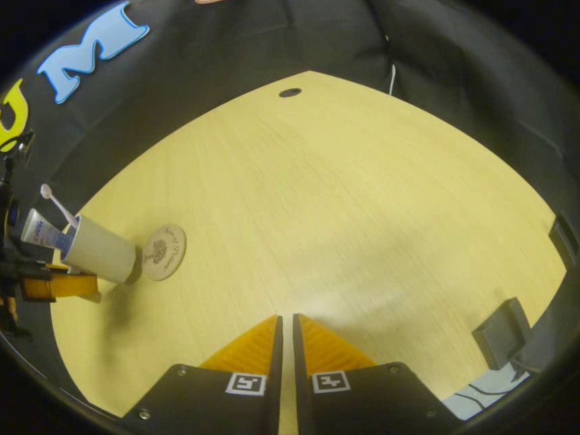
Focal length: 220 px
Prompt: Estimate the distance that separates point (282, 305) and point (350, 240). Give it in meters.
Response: about 0.105 metres

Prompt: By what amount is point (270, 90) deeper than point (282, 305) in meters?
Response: about 0.300 metres

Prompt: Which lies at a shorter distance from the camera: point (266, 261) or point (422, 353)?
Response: point (422, 353)

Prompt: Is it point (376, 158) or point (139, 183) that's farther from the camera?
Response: point (139, 183)

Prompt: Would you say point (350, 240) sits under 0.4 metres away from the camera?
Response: yes

